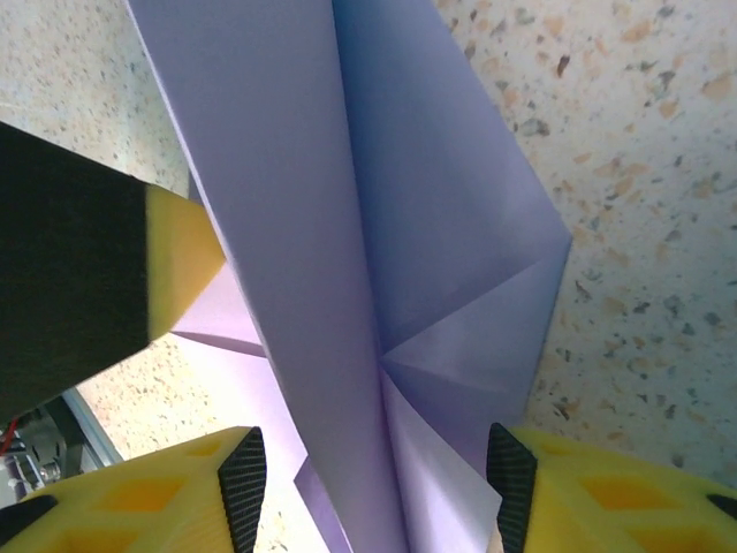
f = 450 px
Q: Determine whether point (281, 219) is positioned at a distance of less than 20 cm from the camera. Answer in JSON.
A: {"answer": true}
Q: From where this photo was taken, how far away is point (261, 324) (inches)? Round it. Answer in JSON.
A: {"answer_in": 3}
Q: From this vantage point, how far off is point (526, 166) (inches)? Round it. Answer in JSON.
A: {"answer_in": 4}
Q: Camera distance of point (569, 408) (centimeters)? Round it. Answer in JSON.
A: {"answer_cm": 9}
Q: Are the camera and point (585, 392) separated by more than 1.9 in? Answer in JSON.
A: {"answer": true}
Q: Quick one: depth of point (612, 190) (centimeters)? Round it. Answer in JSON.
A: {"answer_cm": 8}
